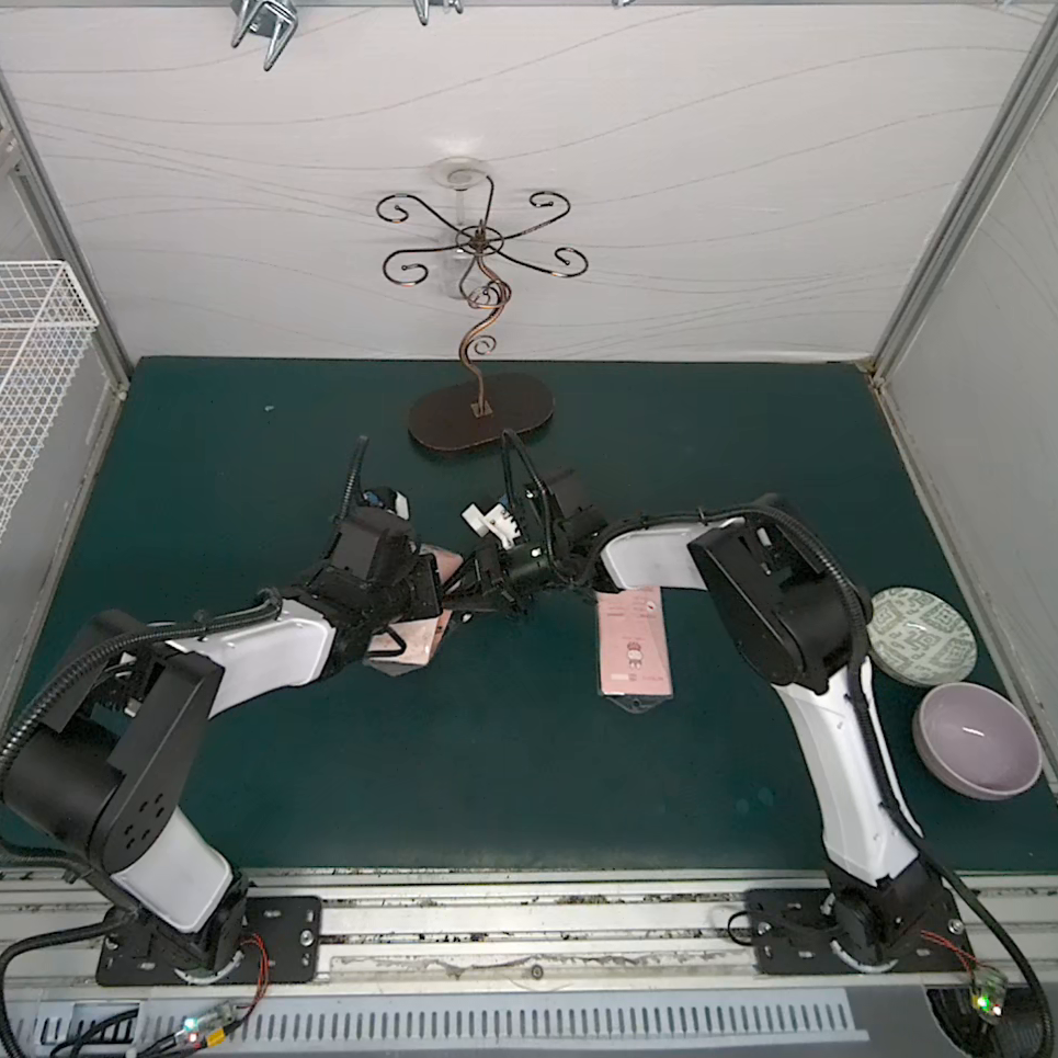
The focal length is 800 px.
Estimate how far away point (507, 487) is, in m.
0.98
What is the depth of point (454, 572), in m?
0.96
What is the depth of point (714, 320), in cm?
121.2
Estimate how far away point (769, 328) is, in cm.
122.6
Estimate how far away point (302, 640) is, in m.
0.63
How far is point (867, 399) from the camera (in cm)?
122.1
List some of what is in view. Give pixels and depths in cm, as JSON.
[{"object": "lilac bowl", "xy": [957, 735], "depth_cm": 85.7}, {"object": "brown metal hook stand", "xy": [498, 411], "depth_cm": 116.8}]
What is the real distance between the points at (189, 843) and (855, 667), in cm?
50.3
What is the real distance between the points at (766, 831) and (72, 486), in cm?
100.2
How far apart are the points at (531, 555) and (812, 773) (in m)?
0.36
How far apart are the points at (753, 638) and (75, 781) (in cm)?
46.3
